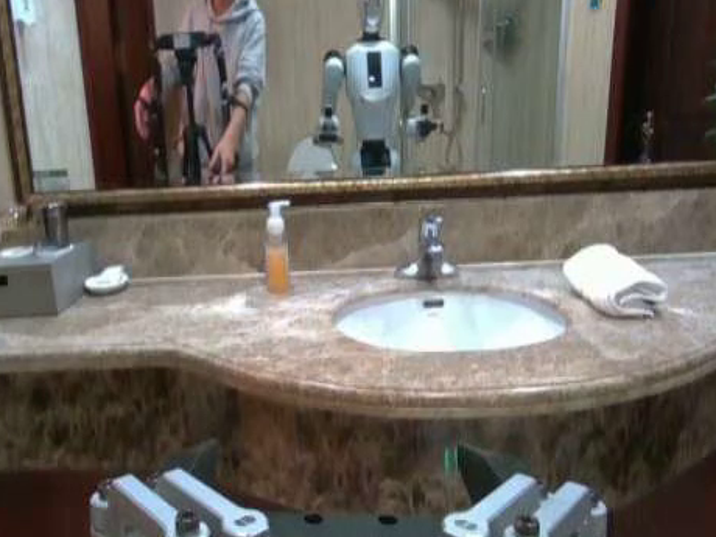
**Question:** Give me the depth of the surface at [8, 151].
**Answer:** 1.19 m.

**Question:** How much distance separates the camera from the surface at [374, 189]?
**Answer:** 1.22 m.

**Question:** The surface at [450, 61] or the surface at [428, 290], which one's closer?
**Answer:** The surface at [428, 290].

